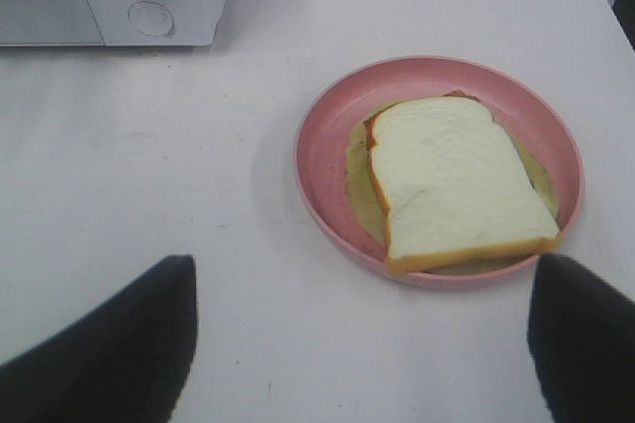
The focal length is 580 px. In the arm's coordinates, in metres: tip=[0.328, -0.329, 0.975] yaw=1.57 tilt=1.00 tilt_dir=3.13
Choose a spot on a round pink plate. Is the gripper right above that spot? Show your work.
Round pink plate: pixel (326, 191)
Going straight down, the gripper lands: below the image
Error right in the image ≈ -0.017 m
Error up in the image ≈ 0.179 m
Image right, in the arm's axes = (cos(yaw), sin(yaw)) = (cos(1.57), sin(1.57)) = (0.001, 1.000)
Image up, in the arm's axes = (-sin(yaw), cos(yaw)) = (-1.000, 0.001)
Move = error right × image right + error up × image up = -0.017 × (0.001, 1.000) + 0.179 × (-1.000, 0.001) = (-0.179, -0.017) m
Goal = tip + move = (0.328, -0.329) + (-0.179, -0.017) = (0.149, -0.346) m
Distance to move = √((-0.179)² + (-0.017)²) = 0.180 m
Lined up (within 0.02 m)? 0.180 ≥ 0.02, so no
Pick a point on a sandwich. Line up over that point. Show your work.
Sandwich: pixel (453, 181)
Going straight down, the gripper lands: below the image
Error right in the image ≈ 0.067 m
Error up in the image ≈ 0.159 m
Image right, in the arm's axes = (cos(yaw), sin(yaw)) = (cos(1.57), sin(1.57)) = (0.001, 1.000)
Image up, in the arm's axes = (-sin(yaw), cos(yaw)) = (-1.000, 0.001)
Move = error right × image right + error up × image up = 0.067 × (0.001, 1.000) + 0.159 × (-1.000, 0.001) = (-0.159, 0.067) m
Goal = tip + move = (0.328, -0.329) + (-0.159, 0.067) = (0.169, -0.262) m
Distance to move = √((-0.159)² + 0.067²) = 0.173 m
Already lined up (within 0.02 m)? 0.173 ≥ 0.02, so no
